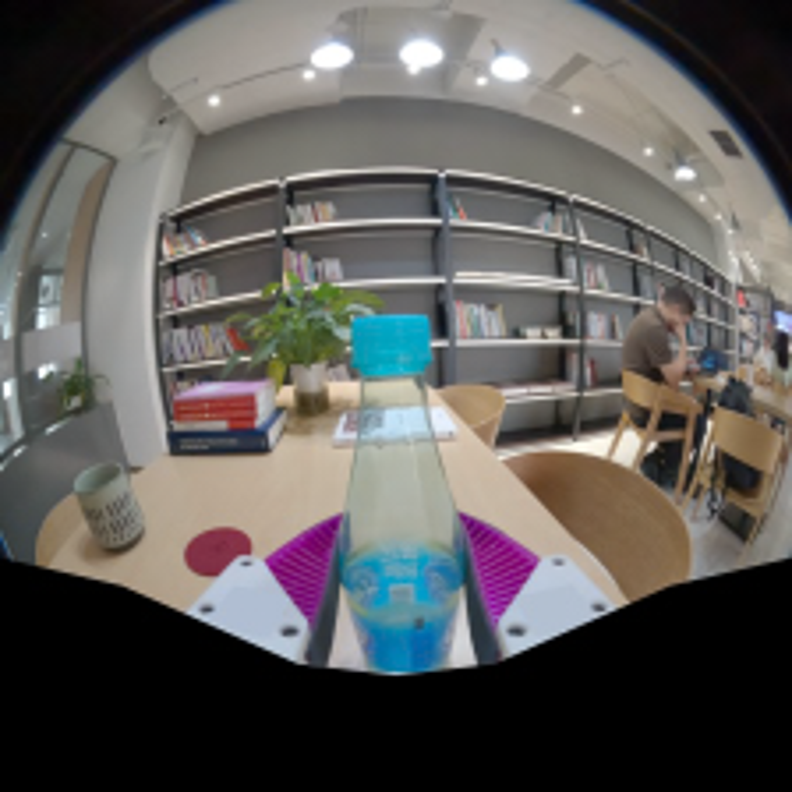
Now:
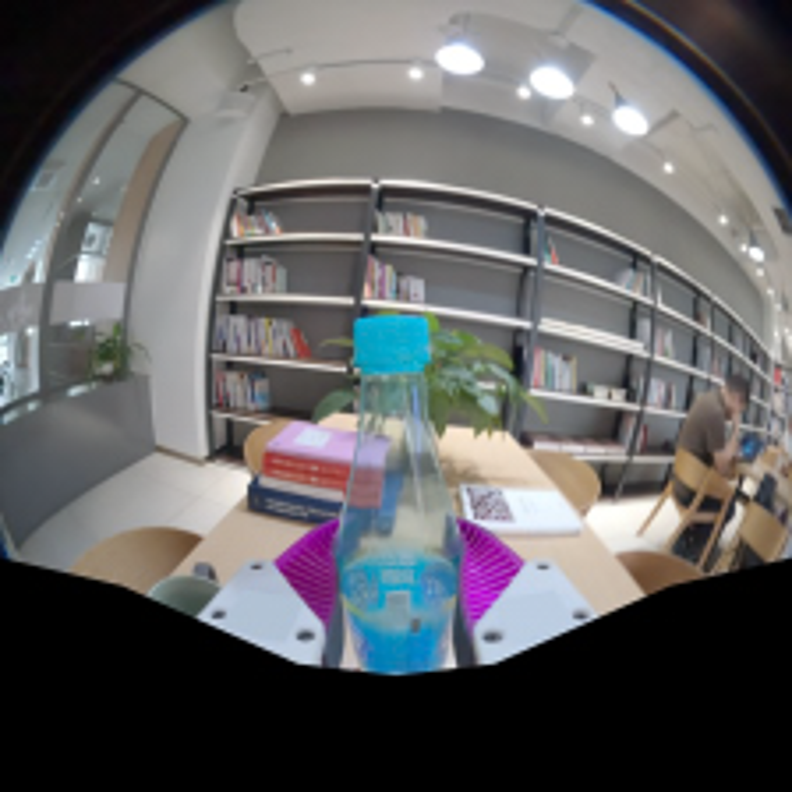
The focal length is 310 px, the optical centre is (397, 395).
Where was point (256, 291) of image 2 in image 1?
[191, 302]
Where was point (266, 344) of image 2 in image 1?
[207, 348]
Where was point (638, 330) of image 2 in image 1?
[565, 268]
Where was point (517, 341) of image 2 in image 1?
[439, 298]
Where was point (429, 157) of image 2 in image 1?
[332, 146]
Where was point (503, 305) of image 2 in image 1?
[420, 268]
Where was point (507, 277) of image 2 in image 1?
[420, 241]
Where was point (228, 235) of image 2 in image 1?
[160, 257]
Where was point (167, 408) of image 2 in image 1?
[133, 427]
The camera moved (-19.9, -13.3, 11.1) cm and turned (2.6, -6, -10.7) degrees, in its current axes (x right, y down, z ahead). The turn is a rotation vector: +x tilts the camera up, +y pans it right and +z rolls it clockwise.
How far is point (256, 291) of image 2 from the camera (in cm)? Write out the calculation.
In image 1: (191, 302)
Lens distortion: too large to triangulate
Depth by eye ≈ 188.6 cm
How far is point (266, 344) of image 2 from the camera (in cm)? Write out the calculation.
In image 1: (207, 348)
Lens distortion: too large to triangulate
Depth by eye ≈ 196.3 cm
